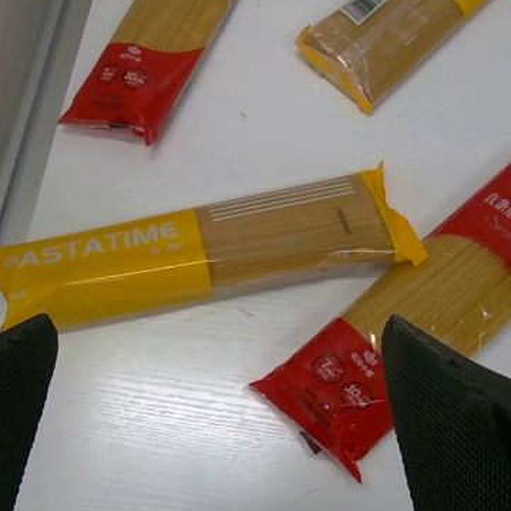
Prompt: If the photo were flipped horizontally, which side would the yellow pasta bag seen at (377, 37) be on, right or left?
Response: Left

Prompt: To tow the red pack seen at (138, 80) toward the nearer side edge of the picture, do you pull it right?
Response: No

Prompt: Turned upside down, would this picture show the red pack on the gripper's right?
Response: Yes

Prompt: If this photo were printed and then turned round through a half circle, which side would the yellow pasta bag seen at (377, 37) be on, left or right?
Response: Left

